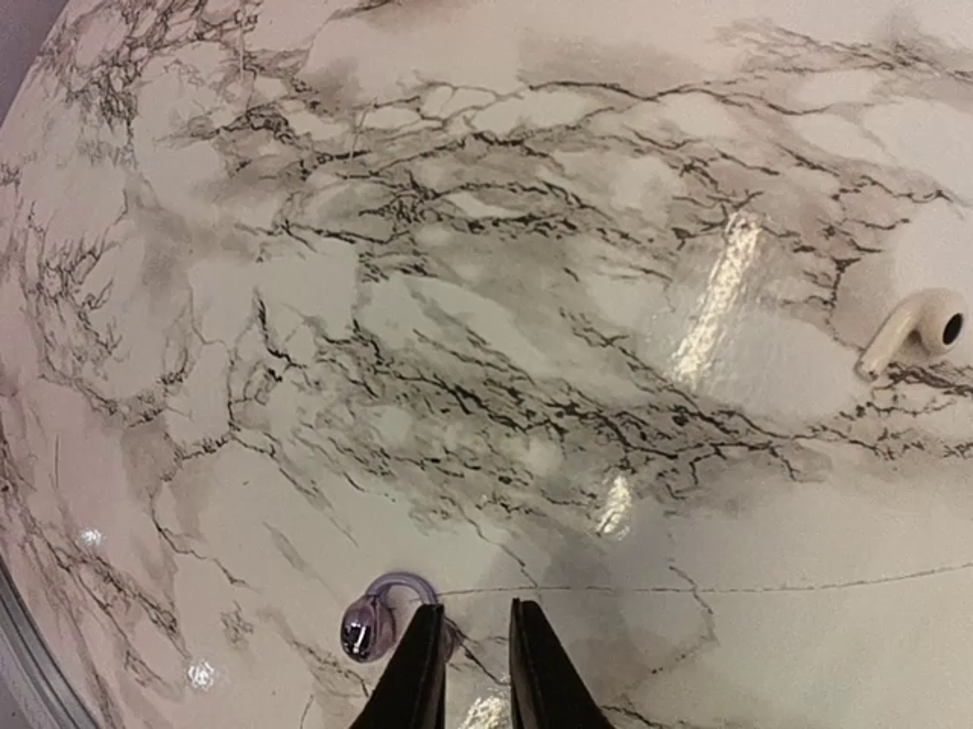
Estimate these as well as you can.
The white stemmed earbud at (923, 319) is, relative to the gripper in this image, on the right.
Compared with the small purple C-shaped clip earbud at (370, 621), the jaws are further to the right in the image.
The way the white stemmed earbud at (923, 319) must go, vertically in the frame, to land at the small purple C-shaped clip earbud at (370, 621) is down.
